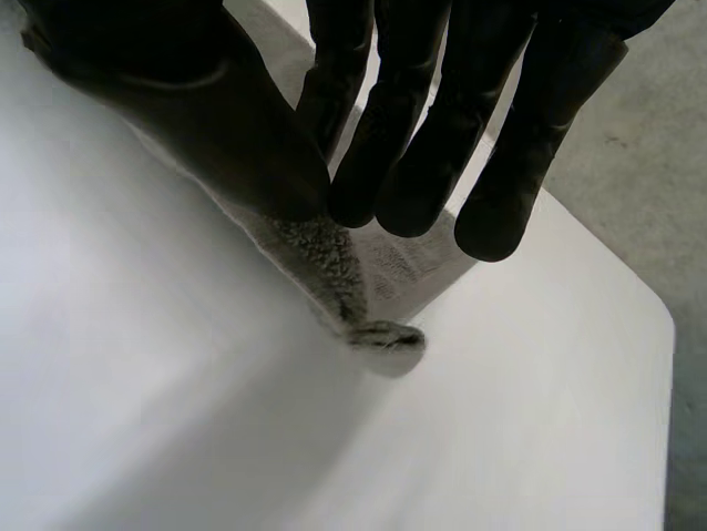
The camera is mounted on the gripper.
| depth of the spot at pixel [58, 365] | 230 mm. |
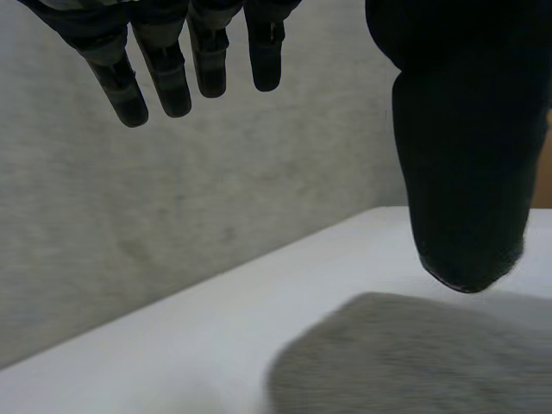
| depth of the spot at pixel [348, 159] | 871 mm. |
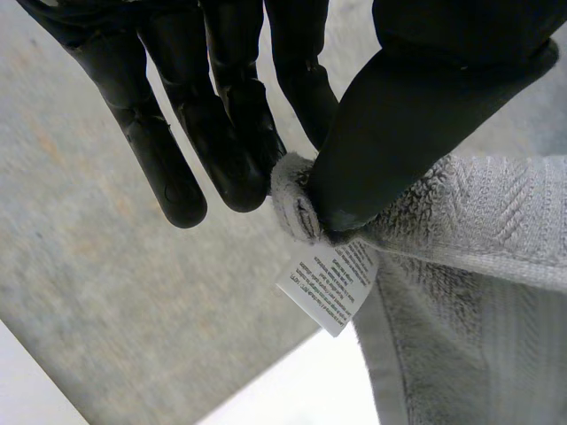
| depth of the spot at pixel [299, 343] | 754 mm. |
